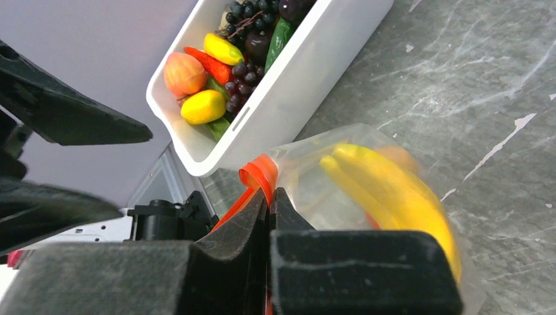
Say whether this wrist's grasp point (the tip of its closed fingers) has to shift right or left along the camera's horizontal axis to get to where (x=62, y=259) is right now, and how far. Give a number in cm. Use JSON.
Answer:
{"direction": "left", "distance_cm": 2.1}

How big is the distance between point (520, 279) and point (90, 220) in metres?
0.367

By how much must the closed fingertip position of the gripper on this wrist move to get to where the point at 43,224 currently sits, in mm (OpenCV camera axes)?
(-121, 17, 0)

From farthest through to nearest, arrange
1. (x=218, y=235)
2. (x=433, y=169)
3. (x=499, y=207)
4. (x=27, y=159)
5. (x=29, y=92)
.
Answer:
(x=27, y=159), (x=433, y=169), (x=499, y=207), (x=29, y=92), (x=218, y=235)

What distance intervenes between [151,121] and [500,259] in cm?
68.3

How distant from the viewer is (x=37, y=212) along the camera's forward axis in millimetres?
140

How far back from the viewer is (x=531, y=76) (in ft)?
1.035

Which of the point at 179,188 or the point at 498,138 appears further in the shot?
the point at 179,188

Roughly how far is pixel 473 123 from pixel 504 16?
144 mm

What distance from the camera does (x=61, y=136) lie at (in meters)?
0.187

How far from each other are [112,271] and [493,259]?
14.23 inches

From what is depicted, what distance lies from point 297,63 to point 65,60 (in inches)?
17.42

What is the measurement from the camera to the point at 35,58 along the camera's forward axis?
488mm

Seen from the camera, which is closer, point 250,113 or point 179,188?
point 250,113

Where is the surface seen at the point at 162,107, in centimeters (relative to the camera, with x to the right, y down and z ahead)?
(-22.7, -9.2, 53.4)

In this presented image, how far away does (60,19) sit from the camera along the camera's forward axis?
474mm

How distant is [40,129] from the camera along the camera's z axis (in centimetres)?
18.2

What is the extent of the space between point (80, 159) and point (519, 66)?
806mm

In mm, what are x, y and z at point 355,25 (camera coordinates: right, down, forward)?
(102, -186, 403)

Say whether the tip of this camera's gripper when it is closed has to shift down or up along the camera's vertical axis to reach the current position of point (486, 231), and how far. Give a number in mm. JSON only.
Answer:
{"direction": "down", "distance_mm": 61}

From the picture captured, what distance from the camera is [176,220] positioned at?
1.515 ft

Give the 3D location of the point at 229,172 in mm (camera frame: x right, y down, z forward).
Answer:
(-107, 32, 573)

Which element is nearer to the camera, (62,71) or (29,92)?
(29,92)

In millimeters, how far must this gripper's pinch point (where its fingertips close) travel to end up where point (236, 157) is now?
268

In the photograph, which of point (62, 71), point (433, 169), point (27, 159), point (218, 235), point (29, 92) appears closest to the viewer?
point (218, 235)

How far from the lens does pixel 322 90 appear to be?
0.448 metres

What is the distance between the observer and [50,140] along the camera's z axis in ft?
0.628
